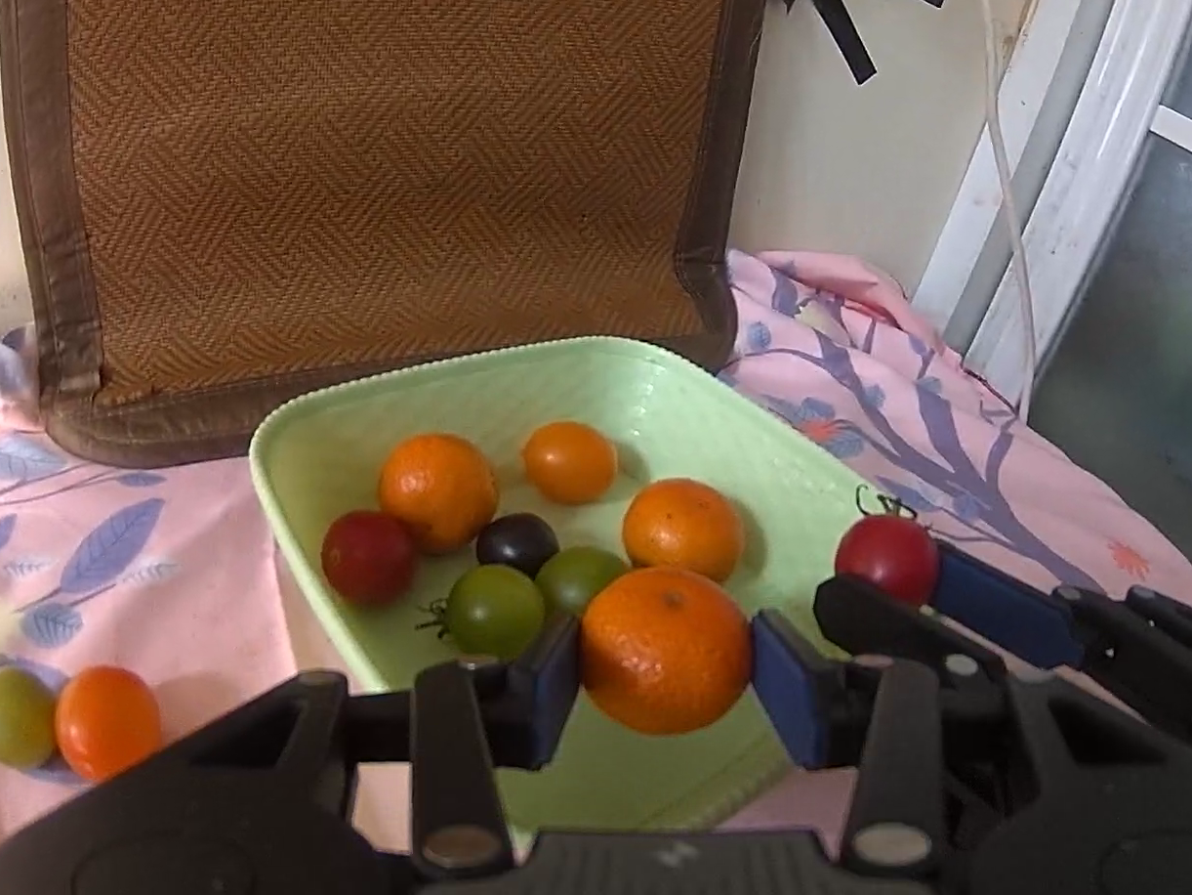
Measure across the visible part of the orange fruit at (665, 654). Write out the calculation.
True size: about 3.3 cm
Endpoints: (665, 567), (665, 734)
Size in the image = 734 - 567 = 167 px
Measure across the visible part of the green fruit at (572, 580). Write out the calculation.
True size: about 2.3 cm
Endpoints: (548, 604), (604, 550)
Size in the image = sqrt((604 - 548)^2 + (604 - 550)^2) = 78 px
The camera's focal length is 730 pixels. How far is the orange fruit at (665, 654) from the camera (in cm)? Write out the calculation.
Depth = focal length * true size / size in the image = 730 * 3.3 / 167 = 14.4 cm
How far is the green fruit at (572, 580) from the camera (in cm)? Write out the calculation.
Depth = focal length * true size / size in the image = 730 * 2.3 / 78 = 21.5 cm
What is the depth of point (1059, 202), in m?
0.482
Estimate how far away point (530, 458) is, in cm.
26.0
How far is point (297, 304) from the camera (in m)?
0.308
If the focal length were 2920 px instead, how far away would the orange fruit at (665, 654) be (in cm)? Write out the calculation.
Depth = focal length * true size / size in the image = 2920 * 3.3 / 167 = 57.7 cm
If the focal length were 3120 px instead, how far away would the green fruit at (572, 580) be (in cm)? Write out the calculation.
Depth = focal length * true size / size in the image = 3120 * 2.3 / 78 = 92.0 cm
